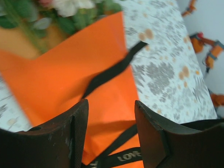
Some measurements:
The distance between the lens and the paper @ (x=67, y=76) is 255 mm.
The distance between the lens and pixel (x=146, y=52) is 457 mm.
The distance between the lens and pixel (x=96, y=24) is 293 mm.
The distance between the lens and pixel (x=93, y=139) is 278 mm.
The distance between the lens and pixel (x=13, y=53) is 253 mm.
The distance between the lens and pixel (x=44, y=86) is 238 mm.
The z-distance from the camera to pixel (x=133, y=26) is 444 mm.
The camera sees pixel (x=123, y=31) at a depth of 361 mm.
